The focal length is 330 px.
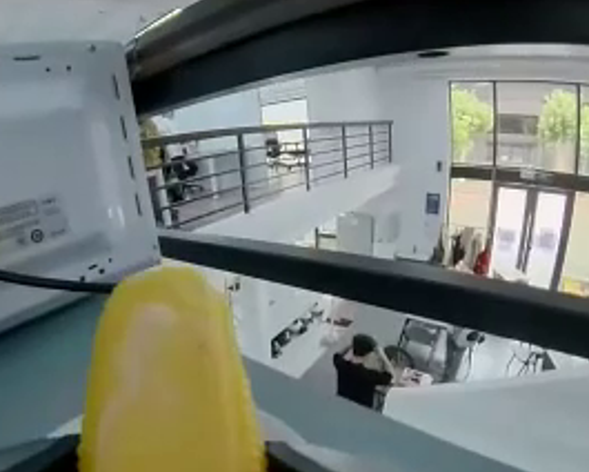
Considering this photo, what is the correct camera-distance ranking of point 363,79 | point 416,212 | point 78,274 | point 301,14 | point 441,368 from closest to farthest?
1. point 301,14
2. point 78,274
3. point 441,368
4. point 363,79
5. point 416,212

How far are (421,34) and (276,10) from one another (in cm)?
8.6

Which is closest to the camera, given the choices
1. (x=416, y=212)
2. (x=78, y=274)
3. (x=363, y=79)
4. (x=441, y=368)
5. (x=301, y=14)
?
(x=301, y=14)

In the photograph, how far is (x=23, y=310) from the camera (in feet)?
0.693

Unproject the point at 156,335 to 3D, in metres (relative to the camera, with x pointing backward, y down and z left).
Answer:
(-0.087, 0.028, 0.038)

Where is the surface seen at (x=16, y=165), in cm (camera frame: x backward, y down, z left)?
(-19.5, -6.0, 20.2)

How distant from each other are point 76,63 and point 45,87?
4.0 centimetres

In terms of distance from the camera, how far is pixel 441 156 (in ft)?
22.223

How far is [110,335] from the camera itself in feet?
0.274

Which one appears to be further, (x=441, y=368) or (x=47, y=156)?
(x=441, y=368)

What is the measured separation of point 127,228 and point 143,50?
17.1cm

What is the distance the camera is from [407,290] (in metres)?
0.236

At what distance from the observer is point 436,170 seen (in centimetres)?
689.1

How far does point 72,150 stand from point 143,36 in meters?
0.132

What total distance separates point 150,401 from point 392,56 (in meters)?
0.212

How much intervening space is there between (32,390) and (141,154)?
23.3 cm

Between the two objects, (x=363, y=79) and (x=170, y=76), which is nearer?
(x=170, y=76)

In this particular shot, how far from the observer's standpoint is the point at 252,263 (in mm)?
313

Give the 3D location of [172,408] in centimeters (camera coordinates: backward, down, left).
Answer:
(-7.6, 4.5, 3.0)

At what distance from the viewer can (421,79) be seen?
6433mm

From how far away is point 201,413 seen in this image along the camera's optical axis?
0.255 feet

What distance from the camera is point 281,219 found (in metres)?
4.077

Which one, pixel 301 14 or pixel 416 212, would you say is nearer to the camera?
pixel 301 14
